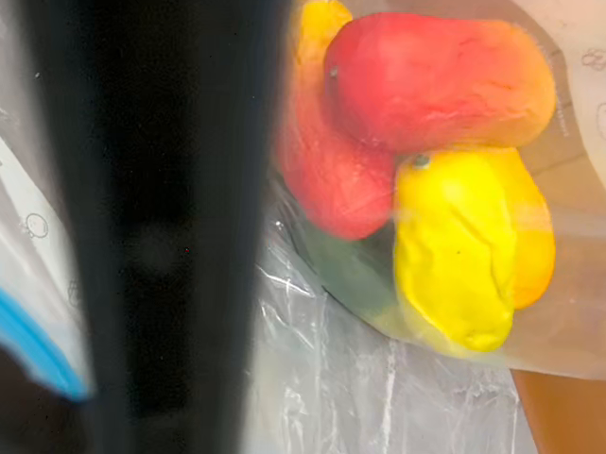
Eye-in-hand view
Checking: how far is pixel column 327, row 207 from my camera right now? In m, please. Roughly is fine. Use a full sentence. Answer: Pixel column 327, row 207 is at a depth of 0.32 metres.
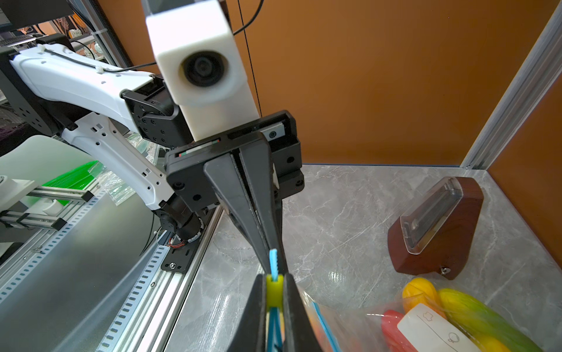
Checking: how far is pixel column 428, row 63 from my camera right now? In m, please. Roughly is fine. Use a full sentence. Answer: Pixel column 428, row 63 is at a depth of 0.45 metres.
